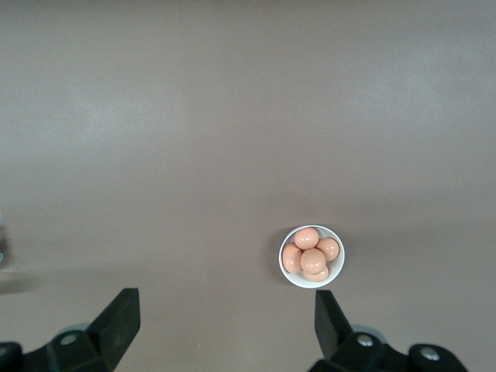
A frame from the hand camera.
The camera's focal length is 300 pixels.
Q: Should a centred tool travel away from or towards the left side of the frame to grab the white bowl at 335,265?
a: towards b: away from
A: b
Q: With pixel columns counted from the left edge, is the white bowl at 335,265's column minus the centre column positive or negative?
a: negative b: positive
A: b
